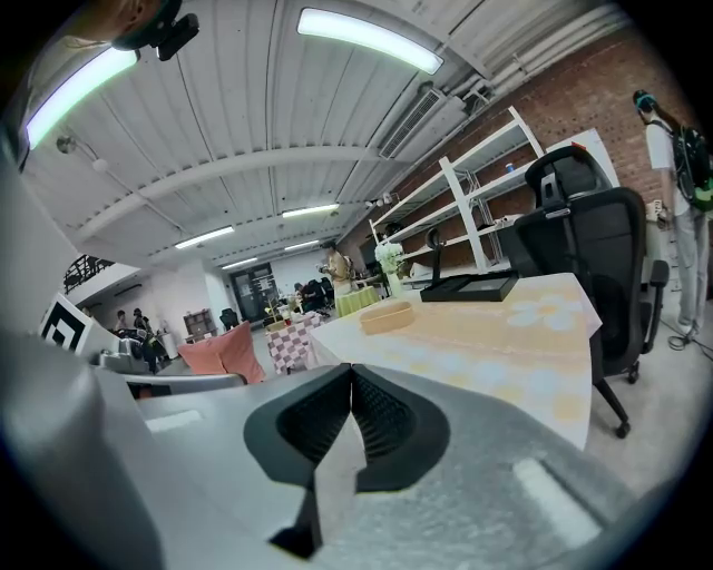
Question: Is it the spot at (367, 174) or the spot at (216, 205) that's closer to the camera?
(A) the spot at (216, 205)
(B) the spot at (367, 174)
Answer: A

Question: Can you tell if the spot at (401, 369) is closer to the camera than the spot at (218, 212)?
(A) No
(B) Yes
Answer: B

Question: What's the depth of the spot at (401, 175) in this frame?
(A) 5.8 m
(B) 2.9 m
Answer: B

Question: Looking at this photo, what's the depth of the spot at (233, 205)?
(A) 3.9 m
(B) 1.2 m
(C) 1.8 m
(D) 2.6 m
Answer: D

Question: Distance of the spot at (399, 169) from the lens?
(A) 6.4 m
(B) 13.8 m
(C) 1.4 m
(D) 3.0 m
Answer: D

